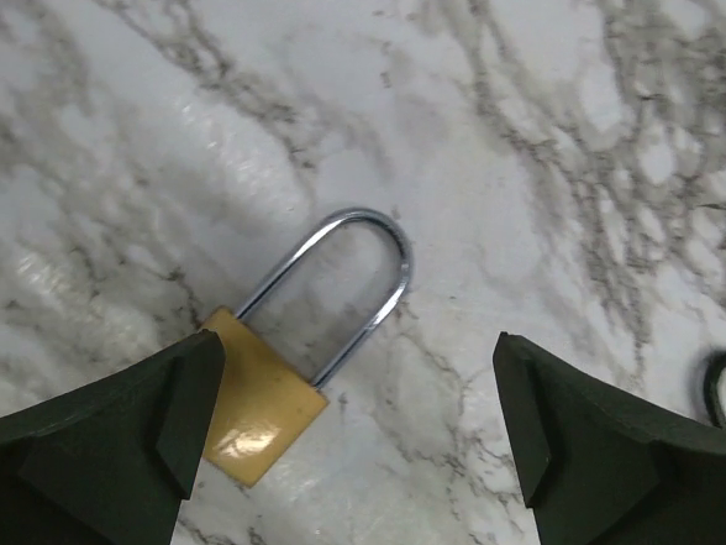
### Is the spot at <219, 261> more remote from the camera than the spot at <551, 268>? True or false?
false

### Distance, the spot at <178, 76> to the spot at <219, 261>, in cm? No need to be exact.
7

### depth from camera for the spot at <431, 158>
(Unit: cm) No need to be exact.
21

### Which has more distance from the camera: the spot at <630, 330> or the spot at <245, 257>?
spot at <630, 330>

